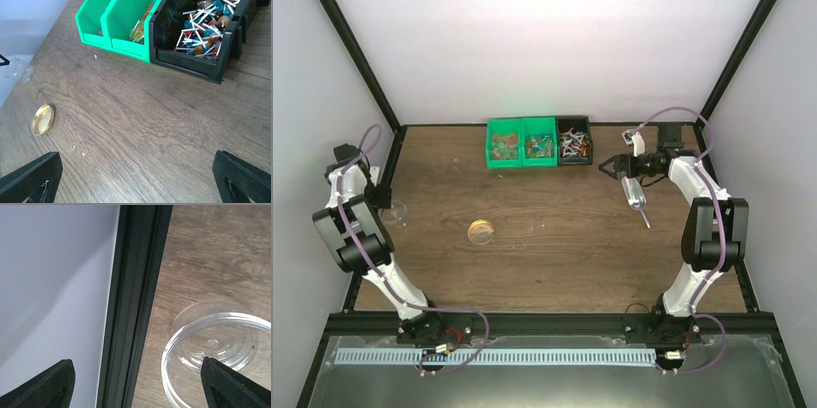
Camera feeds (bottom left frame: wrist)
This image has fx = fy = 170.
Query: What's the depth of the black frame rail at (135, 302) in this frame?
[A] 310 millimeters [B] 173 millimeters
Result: B
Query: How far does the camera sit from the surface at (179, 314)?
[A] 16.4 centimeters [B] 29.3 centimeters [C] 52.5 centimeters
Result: A
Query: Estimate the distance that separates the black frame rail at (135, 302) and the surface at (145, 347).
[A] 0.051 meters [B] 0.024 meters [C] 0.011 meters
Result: A
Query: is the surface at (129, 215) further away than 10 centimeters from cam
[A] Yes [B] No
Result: A
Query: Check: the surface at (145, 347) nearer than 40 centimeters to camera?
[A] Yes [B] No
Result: A
